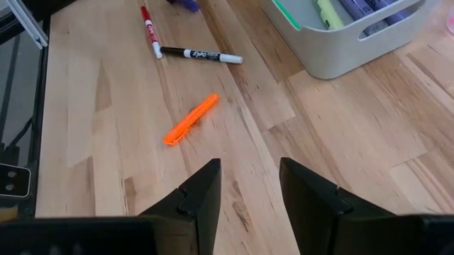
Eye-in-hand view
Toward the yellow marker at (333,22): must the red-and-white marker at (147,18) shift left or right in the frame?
right
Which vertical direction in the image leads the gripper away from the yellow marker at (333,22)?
down
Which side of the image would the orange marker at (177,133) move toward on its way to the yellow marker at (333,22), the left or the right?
right
